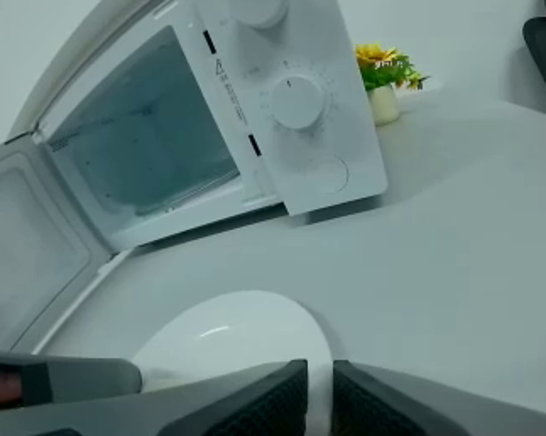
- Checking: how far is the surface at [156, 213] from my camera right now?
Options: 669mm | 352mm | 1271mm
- 352mm
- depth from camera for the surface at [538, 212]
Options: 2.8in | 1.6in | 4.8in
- 4.8in
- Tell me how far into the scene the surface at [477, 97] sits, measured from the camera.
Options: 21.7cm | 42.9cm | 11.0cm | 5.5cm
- 42.9cm
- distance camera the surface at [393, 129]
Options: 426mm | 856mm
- 426mm
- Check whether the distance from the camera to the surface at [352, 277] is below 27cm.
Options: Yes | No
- Yes
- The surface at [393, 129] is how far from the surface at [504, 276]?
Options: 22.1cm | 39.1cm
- 39.1cm
